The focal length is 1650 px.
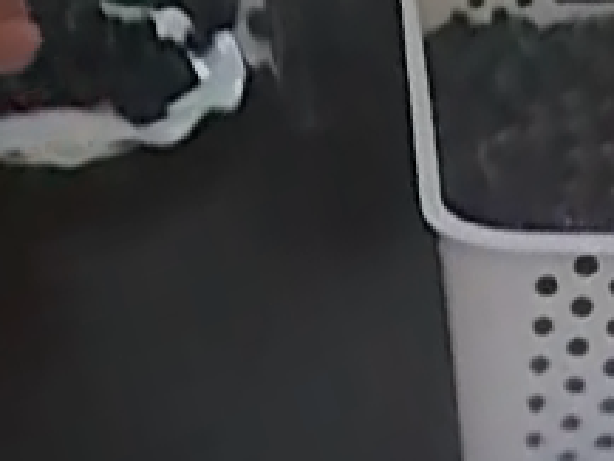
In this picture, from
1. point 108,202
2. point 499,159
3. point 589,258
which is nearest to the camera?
point 589,258

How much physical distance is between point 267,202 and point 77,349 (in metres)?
0.128

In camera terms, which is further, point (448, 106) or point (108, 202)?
point (108, 202)

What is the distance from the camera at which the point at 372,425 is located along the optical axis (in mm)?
908

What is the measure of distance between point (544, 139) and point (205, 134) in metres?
0.250

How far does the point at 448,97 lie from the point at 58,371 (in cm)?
31.5

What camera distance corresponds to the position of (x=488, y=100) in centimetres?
64.7

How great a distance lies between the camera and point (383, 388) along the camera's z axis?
89.9 cm

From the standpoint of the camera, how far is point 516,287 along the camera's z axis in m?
0.502

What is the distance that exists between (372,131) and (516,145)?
0.744ft

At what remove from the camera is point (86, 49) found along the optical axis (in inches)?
37.43

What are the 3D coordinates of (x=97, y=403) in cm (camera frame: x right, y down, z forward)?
(-11.2, 9.2, 88.6)

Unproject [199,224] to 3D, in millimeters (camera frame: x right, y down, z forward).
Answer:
(-55, -3, 846)

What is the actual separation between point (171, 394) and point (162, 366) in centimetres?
1.6

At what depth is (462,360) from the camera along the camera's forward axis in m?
0.533

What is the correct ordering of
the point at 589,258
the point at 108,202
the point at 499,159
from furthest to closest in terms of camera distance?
the point at 108,202 → the point at 499,159 → the point at 589,258

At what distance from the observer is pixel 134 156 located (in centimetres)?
81.4

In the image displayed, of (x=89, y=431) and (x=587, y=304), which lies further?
(x=89, y=431)

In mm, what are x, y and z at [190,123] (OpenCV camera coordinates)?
(-59, -54, 843)

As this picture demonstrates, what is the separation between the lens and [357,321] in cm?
88.6

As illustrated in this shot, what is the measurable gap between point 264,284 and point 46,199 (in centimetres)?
12.8

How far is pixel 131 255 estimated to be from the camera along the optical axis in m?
0.845

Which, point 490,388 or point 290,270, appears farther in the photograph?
point 290,270
